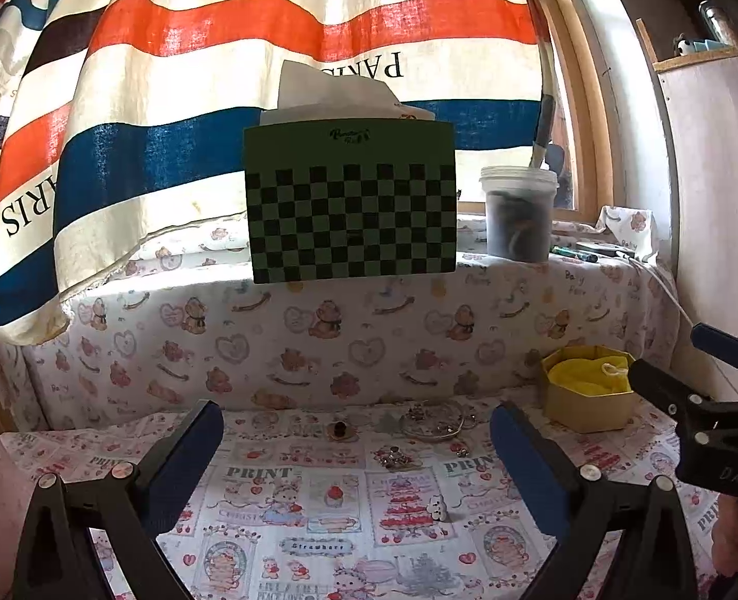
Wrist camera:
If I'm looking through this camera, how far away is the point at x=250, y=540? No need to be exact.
The point at x=250, y=540 sits about 15 cm away.
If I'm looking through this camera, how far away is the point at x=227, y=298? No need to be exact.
The point at x=227, y=298 sits about 27 cm away.
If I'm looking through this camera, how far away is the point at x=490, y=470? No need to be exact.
The point at x=490, y=470 sits about 21 cm away.
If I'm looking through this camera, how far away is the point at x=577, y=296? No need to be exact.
The point at x=577, y=296 sits about 30 cm away.
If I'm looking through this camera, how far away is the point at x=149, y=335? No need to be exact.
The point at x=149, y=335 sits about 27 cm away.
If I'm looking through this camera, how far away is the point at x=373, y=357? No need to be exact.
The point at x=373, y=357 sits about 30 cm away.
